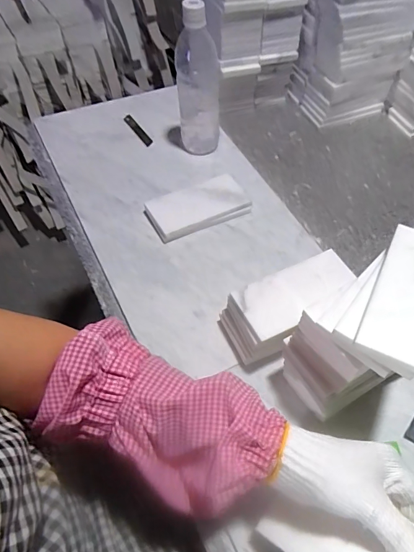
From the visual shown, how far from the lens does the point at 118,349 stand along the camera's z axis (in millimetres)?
325

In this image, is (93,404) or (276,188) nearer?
(93,404)

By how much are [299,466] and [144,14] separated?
1.727 meters

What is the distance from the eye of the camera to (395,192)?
0.680 metres

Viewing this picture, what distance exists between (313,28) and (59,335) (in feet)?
2.470

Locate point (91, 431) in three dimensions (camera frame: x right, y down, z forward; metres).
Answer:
(-0.093, 0.130, 0.313)

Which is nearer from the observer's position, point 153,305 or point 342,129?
point 153,305

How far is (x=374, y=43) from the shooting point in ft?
2.453

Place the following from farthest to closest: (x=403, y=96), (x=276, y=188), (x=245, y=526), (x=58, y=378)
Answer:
(x=403, y=96) → (x=276, y=188) → (x=245, y=526) → (x=58, y=378)

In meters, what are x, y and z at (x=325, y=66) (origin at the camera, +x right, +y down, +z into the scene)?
(0.235, -0.389, 0.804)

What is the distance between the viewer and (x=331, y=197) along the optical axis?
2.246 feet

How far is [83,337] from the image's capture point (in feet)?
1.019

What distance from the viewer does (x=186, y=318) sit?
1.731ft

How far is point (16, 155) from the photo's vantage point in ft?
5.490

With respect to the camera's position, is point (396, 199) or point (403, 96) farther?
point (403, 96)

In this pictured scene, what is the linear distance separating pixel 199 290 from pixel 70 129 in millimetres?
449

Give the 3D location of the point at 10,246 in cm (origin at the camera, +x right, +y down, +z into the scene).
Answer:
(-86.3, -10.0, 188.6)

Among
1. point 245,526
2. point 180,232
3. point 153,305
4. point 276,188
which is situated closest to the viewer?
point 245,526

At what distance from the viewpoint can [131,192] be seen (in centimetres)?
69.3

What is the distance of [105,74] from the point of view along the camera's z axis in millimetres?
1737

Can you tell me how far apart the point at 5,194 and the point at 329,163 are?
1.396m

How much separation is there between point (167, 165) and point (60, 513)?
0.575m

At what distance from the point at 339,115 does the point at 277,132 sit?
133 millimetres
